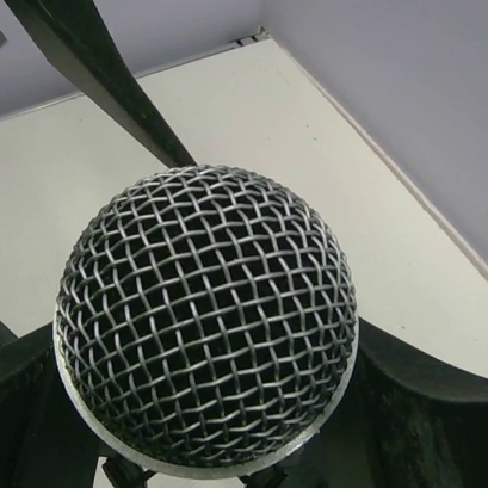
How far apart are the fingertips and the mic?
2.6 inches
